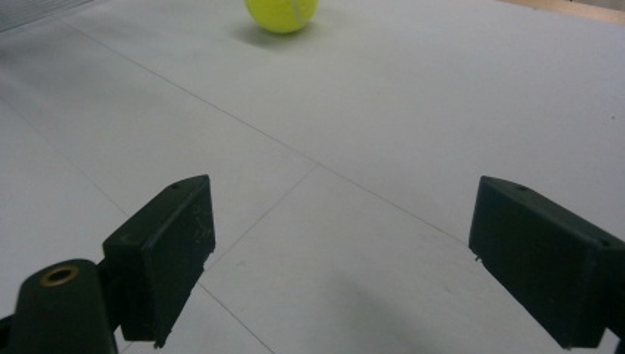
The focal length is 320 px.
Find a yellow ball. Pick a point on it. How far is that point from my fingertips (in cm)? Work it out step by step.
Where the fingertips would meet: at (337, 195), depth: about 11.2 cm
Yellow ball: at (283, 16), depth: about 27.4 cm
Forward = object depth - fingertip depth = 27.4 - 11.2 = 16.2 cm
Right of the fingertips: about -3.3 cm
Down from the fingertips: about -14.3 cm
Straight-line distance = sqrt(forward^2 + right^2 + down^2) = sqrt(16.2^2 + (-3.3)^2 + (-14.3)^2) = 21.9 cm
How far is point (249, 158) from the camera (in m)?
0.202
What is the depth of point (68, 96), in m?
0.250
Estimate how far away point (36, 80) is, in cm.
26.5
